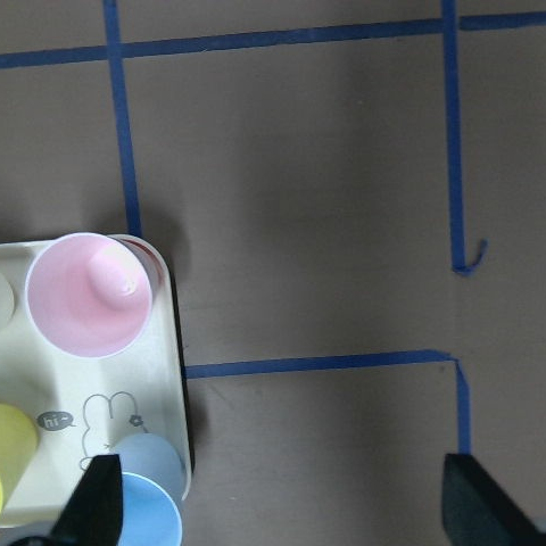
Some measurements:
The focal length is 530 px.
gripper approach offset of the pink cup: 223 millimetres
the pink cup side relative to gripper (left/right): left
